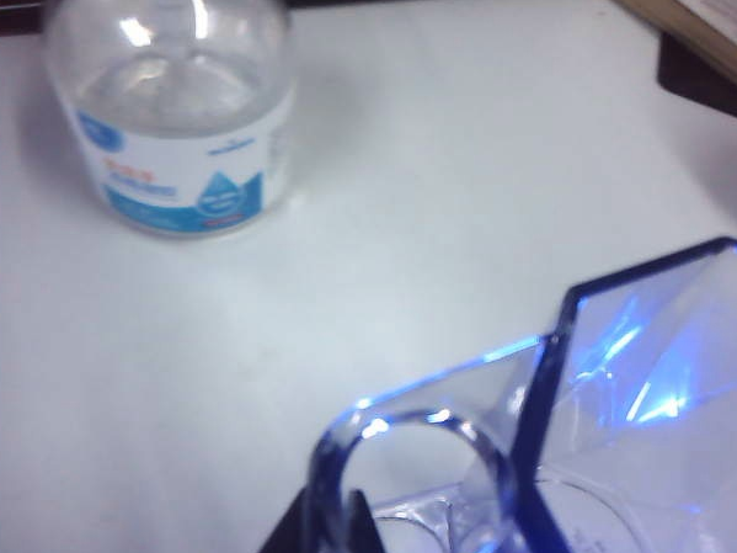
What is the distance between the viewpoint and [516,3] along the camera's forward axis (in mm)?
366

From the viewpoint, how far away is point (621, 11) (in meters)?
0.381

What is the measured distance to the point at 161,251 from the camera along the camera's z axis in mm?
239

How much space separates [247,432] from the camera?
208mm

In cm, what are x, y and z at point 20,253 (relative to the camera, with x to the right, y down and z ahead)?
(-13.9, -0.9, 22.9)

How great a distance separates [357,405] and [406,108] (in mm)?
166

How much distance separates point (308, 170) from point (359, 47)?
0.316ft

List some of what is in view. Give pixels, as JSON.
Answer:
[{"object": "clear pump bottle", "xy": [170, 101]}]

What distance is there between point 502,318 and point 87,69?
0.605ft

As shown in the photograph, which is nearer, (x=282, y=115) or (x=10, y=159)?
(x=282, y=115)

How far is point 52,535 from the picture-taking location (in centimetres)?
18.4

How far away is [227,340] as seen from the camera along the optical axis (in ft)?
0.736

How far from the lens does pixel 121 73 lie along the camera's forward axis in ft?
0.589

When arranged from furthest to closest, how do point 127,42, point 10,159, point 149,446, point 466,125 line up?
1. point 466,125
2. point 10,159
3. point 149,446
4. point 127,42

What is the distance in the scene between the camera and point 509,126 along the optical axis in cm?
30.9

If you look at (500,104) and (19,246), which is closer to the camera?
(19,246)

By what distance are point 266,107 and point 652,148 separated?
0.232m

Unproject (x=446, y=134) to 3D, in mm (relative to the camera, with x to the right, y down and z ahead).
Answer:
(42, -76, 298)
